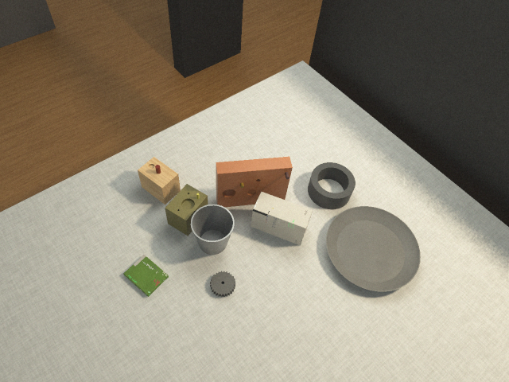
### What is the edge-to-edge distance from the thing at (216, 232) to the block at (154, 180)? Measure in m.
0.107

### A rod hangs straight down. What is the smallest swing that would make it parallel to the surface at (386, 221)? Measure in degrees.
59

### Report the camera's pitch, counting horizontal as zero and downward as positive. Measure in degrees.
55

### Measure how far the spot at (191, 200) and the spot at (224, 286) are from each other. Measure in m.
0.202

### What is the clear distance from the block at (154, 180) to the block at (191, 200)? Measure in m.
0.033

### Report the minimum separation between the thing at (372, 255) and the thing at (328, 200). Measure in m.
0.020

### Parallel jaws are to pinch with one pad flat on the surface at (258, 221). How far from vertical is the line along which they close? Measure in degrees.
90

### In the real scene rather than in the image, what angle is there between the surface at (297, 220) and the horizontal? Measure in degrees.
1

